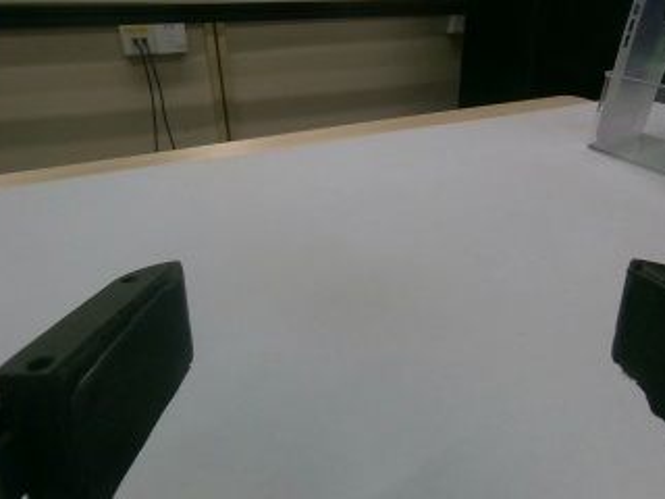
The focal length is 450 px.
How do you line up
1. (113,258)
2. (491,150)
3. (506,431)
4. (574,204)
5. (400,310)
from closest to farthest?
(506,431) < (400,310) < (113,258) < (574,204) < (491,150)

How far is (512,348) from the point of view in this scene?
214 mm

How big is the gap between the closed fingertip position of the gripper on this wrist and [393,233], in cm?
19.2

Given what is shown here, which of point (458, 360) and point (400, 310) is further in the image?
point (400, 310)

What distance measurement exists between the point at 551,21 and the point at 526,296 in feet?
3.928

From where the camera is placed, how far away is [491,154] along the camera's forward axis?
1.383 ft

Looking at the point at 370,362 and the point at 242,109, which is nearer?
the point at 370,362

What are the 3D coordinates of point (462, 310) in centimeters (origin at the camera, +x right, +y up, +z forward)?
(6.9, -3.3, 23.6)

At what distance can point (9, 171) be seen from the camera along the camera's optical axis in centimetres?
127.4

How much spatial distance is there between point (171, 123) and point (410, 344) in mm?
1381

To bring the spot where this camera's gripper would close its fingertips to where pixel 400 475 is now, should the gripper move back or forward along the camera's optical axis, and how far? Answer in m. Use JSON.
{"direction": "forward", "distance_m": 0.050}

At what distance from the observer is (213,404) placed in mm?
188

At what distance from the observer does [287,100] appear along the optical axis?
1.558 metres

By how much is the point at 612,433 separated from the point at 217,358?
6.70 inches

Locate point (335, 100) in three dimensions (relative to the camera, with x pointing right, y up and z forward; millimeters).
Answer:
(13, 542, 1639)

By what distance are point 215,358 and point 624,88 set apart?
0.415 m

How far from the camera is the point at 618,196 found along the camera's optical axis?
0.352m

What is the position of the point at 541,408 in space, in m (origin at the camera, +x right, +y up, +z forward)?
(0.088, -0.067, 0.184)

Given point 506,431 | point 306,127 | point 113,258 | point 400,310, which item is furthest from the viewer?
point 306,127

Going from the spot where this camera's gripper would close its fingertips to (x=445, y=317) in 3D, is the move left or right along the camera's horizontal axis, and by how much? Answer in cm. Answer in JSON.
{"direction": "right", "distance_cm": 4.3}

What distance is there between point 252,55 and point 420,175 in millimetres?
1232

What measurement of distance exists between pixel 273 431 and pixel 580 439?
12.1 cm

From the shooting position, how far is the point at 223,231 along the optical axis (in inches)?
11.87

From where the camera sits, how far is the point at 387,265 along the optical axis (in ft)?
0.889

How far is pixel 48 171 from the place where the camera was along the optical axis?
0.442m

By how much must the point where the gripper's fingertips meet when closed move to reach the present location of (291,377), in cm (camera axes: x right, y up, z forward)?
(-3.4, -5.0, 8.9)

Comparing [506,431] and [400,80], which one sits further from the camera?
[400,80]
